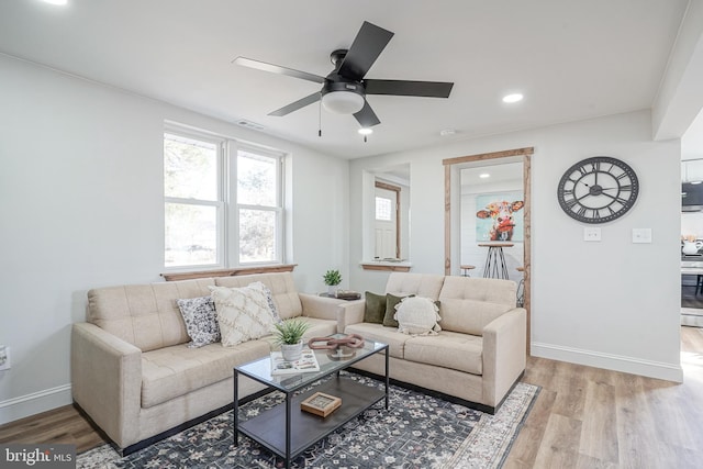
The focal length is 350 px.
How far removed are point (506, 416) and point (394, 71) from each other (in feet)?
8.44

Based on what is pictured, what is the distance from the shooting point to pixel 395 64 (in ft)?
7.98

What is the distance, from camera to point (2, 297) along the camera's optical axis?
234 centimetres

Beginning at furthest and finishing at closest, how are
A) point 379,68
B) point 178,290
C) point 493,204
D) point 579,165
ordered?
point 493,204 > point 579,165 > point 178,290 > point 379,68

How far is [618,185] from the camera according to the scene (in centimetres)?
338

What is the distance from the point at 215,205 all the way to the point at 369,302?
1.90 meters

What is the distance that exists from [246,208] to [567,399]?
11.6 ft

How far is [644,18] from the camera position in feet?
6.30

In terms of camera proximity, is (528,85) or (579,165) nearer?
(528,85)

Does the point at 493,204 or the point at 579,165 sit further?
the point at 493,204

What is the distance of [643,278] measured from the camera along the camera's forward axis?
3285 millimetres

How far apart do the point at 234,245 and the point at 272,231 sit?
0.65 metres

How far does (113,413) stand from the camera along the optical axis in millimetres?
2025

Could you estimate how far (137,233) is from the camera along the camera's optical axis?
118 inches

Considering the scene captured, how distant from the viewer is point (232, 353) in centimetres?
257

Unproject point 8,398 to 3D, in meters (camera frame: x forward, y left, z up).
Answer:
(2.35, 2.30, -1.10)

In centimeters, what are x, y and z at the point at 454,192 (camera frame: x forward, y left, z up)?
(447, -131, 53)

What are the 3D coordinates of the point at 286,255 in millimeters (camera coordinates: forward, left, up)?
(4461, 832, -266)

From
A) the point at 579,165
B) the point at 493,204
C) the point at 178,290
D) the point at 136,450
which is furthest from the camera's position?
the point at 493,204

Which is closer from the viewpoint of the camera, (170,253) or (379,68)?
(379,68)

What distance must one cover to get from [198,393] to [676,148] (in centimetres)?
442

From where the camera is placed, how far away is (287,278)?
12.7ft

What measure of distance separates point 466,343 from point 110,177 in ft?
10.3
